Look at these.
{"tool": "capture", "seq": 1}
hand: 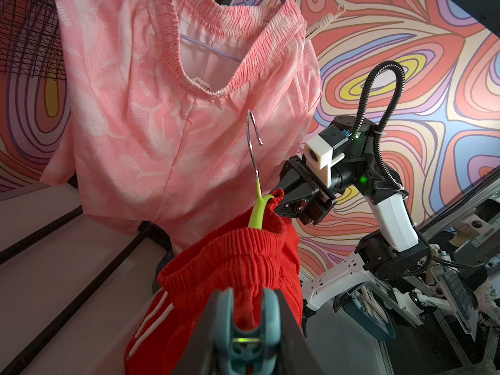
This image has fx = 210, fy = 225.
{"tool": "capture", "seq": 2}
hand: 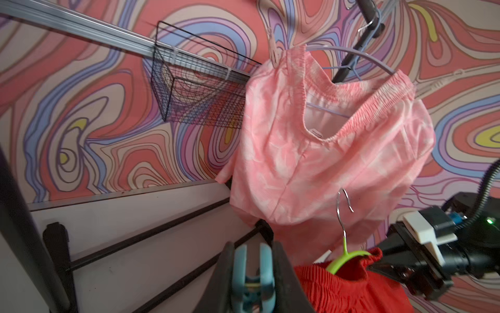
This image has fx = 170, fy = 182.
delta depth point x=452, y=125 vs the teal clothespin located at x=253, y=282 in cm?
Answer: About 49.2 centimetres.
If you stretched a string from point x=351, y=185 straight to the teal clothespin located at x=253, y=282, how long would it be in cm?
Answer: My estimate is 37.6 centimetres.
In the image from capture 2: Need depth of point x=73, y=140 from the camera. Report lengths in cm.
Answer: Approximately 44.2 centimetres.
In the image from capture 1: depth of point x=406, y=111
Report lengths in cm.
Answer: Looks like 67.2 centimetres.
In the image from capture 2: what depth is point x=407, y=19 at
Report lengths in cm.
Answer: Maybe 64.6 centimetres.
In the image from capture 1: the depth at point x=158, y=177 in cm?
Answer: Estimated at 38.4 centimetres.
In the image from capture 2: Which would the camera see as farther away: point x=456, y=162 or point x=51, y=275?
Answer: I'd go with point x=456, y=162.
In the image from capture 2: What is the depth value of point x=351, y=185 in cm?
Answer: Depth: 37.9 centimetres.
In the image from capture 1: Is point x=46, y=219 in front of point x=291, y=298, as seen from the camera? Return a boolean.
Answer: false
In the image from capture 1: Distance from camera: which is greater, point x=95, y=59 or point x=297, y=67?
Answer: Point x=297, y=67 is further.
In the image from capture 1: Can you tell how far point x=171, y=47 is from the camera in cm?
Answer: About 28.6 centimetres.
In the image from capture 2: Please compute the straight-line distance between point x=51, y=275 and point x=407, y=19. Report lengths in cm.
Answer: About 114.4 centimetres.
